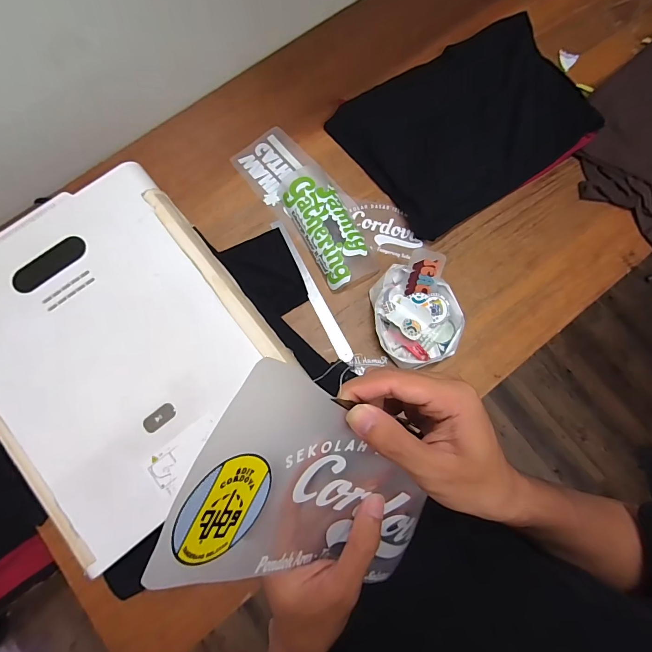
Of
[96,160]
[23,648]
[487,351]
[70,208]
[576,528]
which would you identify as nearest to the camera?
[576,528]

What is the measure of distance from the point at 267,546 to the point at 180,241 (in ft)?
1.634

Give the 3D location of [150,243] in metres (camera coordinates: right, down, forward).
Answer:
(-0.278, -0.130, 0.575)

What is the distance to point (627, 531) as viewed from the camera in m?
0.292

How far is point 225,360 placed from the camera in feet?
1.806

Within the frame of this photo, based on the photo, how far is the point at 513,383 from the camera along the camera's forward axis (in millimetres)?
1493

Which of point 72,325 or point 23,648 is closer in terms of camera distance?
point 72,325

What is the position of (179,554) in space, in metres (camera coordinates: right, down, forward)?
(-0.063, 0.098, 0.155)

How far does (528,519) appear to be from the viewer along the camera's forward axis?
233 mm

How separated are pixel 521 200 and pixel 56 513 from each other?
3.309 feet

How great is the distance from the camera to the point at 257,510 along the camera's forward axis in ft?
0.617

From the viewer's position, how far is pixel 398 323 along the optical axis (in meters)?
0.709

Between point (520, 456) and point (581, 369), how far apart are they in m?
0.509

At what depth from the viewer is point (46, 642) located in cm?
129.2

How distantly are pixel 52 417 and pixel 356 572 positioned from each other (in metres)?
0.494

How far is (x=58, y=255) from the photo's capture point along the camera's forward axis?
572mm

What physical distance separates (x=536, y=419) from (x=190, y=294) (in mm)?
1466

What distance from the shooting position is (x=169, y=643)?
2.039ft

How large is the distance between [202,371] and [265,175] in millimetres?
477

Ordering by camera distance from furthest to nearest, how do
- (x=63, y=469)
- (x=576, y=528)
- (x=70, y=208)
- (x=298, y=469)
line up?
(x=70, y=208), (x=63, y=469), (x=576, y=528), (x=298, y=469)

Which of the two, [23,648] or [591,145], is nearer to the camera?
[591,145]

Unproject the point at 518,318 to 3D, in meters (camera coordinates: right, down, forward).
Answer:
(0.394, -0.016, 0.742)

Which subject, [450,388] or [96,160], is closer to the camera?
[450,388]
